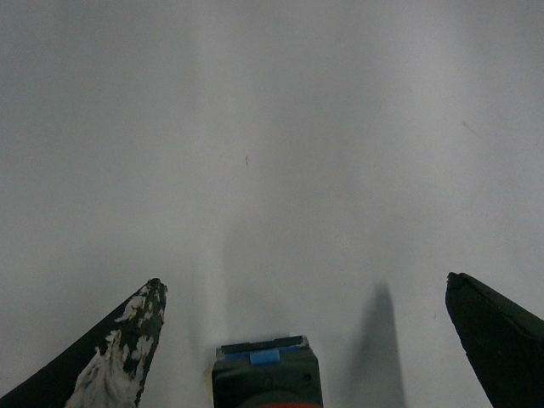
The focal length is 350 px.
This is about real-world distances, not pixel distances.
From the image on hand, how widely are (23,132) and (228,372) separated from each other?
11.0 centimetres

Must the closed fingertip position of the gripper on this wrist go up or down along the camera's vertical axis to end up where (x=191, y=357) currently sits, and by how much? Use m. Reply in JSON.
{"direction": "down", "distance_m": 0.025}

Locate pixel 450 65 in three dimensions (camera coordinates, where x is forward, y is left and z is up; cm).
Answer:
(14.6, -7.1, 6.3)

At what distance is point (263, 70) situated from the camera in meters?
0.14

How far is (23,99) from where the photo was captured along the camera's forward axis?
12.4 centimetres

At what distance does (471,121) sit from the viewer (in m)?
0.14

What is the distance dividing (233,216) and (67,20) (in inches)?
3.89

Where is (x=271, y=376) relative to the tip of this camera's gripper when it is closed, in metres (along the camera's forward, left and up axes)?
(-0.003, 0.012, -0.024)

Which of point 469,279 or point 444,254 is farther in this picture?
point 444,254

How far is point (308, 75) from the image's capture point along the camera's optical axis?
0.453ft

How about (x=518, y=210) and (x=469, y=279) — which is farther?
(x=518, y=210)

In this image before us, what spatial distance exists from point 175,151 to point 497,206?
126mm

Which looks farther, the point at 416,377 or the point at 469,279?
the point at 416,377

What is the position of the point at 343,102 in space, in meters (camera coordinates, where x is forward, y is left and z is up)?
(0.138, -0.025, 0.044)

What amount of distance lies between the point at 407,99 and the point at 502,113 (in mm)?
42

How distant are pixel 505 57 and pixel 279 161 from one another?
0.11 metres

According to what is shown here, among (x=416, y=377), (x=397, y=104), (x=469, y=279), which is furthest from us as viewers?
(x=397, y=104)

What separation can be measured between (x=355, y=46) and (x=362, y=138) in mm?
41

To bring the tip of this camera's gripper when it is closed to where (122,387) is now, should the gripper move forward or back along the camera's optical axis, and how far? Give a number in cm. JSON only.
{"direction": "back", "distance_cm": 2.4}

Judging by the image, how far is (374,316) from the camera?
0.12m

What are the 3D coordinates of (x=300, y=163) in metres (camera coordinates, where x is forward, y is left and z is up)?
(0.130, -0.007, 0.018)

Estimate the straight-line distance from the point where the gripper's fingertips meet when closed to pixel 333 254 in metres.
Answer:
0.03

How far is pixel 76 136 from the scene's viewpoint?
0.12m

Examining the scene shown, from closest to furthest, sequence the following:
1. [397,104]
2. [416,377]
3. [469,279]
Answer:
[469,279]
[416,377]
[397,104]

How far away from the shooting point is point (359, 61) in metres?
0.14

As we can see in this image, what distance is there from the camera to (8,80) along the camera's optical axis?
0.407ft

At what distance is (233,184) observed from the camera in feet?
0.41
